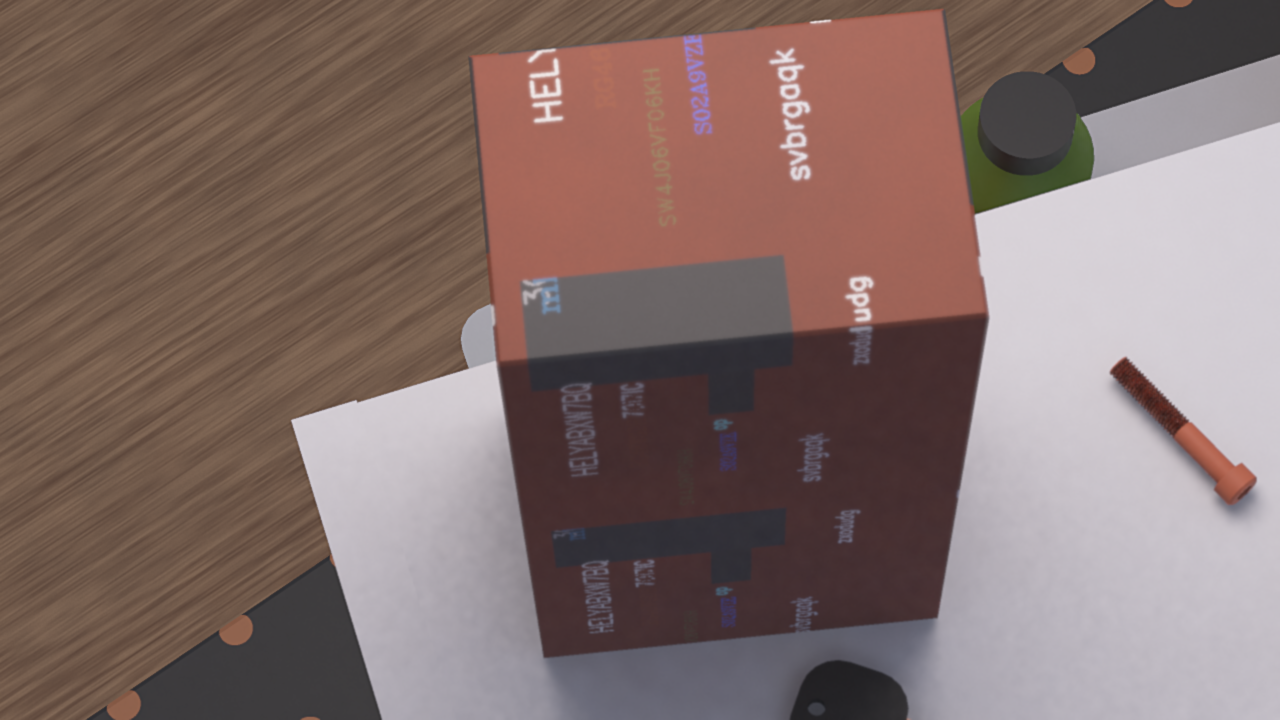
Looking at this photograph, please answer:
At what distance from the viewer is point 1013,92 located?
1.152 metres

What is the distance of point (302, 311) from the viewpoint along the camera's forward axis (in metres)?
2.014

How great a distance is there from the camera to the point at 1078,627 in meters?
0.853

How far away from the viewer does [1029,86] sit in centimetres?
115.3

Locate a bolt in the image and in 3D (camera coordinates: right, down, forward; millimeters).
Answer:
(1186, 434), at (127, 17, 862)

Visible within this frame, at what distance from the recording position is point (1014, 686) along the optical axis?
2.783 feet

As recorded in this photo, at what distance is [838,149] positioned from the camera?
0.696 metres

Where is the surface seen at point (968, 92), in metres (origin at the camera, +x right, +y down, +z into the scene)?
(0.183, -0.149, 2.053)

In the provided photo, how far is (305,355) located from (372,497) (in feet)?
3.749

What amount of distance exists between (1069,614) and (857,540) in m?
0.081

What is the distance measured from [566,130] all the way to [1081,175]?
0.495m

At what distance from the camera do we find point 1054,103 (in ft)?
3.775

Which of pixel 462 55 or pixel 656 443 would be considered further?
pixel 462 55

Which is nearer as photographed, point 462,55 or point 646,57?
point 646,57

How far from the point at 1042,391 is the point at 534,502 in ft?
0.558

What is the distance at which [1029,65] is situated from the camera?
6.753 ft

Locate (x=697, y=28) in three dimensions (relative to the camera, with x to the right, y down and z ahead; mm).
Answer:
(32, -186, 2072)

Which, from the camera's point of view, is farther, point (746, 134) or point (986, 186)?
point (986, 186)
